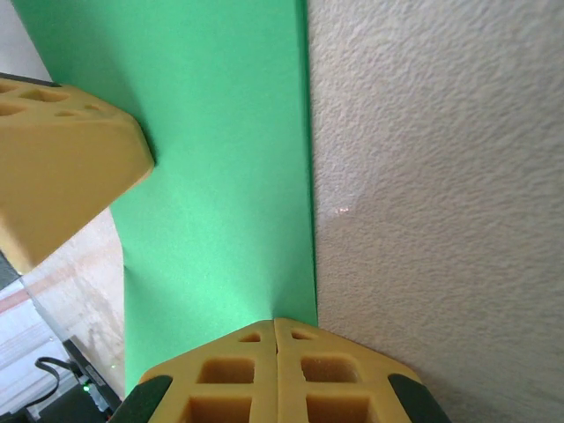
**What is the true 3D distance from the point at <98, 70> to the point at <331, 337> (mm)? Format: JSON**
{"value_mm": 88}

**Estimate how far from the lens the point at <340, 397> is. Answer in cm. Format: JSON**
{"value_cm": 5.9}

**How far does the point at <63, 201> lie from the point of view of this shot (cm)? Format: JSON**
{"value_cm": 7.8}

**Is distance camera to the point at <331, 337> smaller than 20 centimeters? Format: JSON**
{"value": true}

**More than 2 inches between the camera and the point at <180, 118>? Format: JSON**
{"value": true}

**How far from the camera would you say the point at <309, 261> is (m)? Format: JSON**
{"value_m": 0.069}

